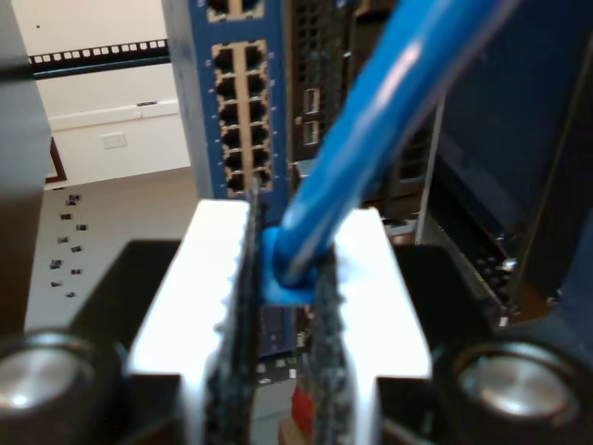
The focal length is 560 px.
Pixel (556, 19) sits 38.7 cm from the camera.
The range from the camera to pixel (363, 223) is 10.3 cm.
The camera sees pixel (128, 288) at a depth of 8.2 cm.
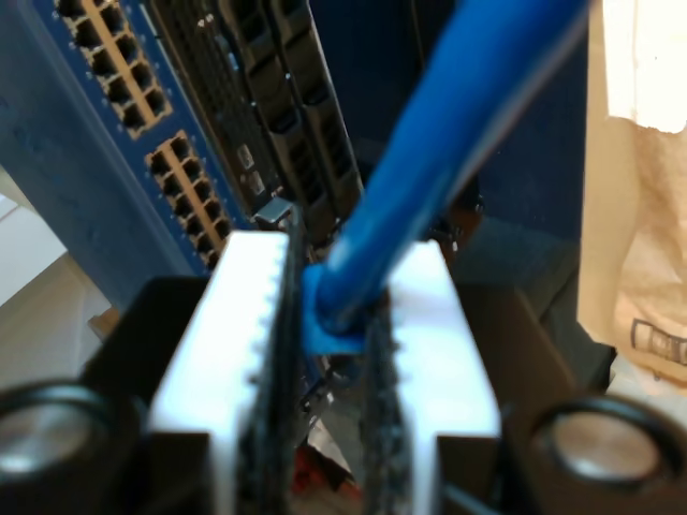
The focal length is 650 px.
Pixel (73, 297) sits 380.1 cm from the camera.
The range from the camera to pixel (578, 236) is 55.5 cm.
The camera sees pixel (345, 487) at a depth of 378.3 cm.
